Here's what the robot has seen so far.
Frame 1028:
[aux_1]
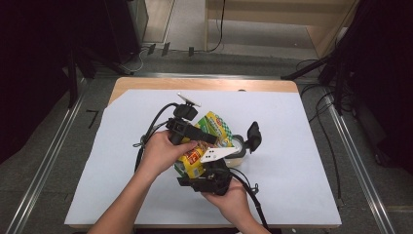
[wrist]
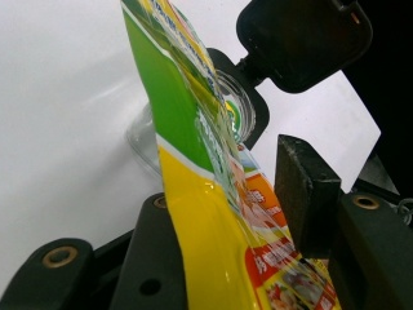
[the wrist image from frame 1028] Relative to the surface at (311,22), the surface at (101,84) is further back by 6.5 centimeters.
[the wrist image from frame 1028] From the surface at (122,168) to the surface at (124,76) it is 8.3 centimeters.
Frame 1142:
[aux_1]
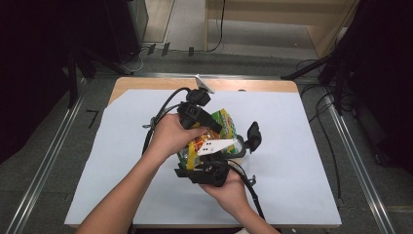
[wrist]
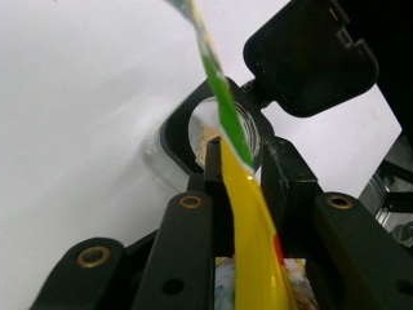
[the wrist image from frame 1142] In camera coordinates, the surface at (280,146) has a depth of 9.8 centimeters.
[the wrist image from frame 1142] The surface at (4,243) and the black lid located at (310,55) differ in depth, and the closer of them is the black lid located at (310,55).
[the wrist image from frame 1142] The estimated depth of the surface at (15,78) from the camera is 22.3 centimeters.
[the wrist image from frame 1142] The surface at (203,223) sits 6.8 centimeters from the camera.
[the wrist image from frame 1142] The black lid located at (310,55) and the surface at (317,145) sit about 19.6 centimeters from each other.
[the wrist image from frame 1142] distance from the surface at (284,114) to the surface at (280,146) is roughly 24.7 centimeters
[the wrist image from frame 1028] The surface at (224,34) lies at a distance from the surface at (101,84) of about 15.9 centimeters.
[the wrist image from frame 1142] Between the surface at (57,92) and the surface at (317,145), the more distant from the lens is the surface at (317,145).
